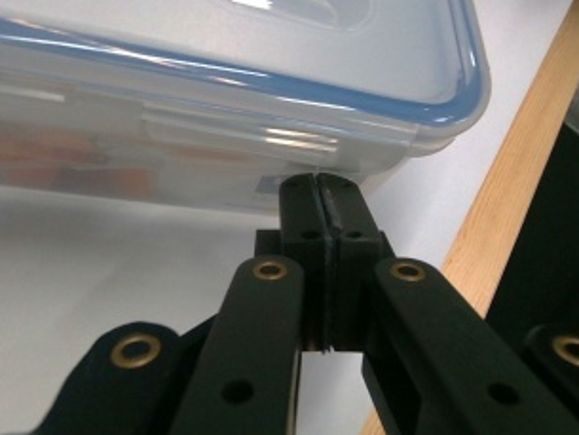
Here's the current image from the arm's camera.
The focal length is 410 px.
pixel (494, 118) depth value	7.8 in
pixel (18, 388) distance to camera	4.1 in
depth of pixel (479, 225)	6.7 in
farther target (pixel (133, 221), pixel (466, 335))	Pixel (133, 221)
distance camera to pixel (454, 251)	6.4 in
